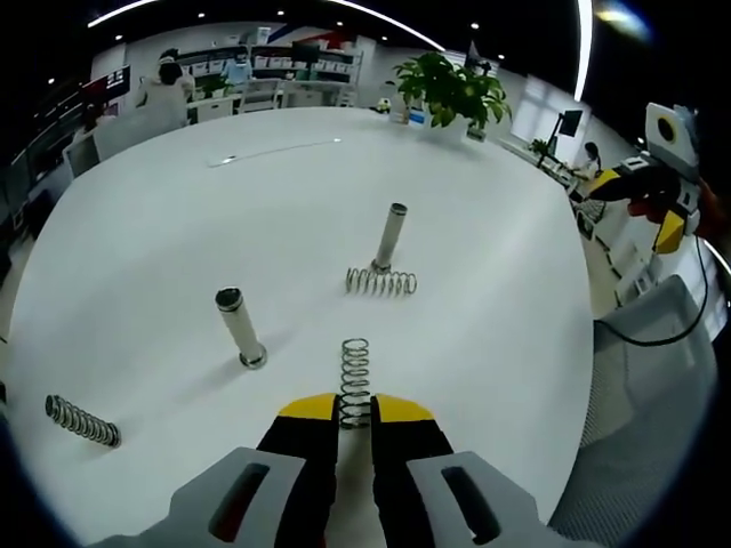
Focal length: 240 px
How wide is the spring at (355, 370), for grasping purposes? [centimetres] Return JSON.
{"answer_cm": 1.6}
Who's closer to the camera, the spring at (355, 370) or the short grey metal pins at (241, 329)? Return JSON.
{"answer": "short grey metal pins"}
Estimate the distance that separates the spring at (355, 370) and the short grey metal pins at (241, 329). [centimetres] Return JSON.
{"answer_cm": 7.0}
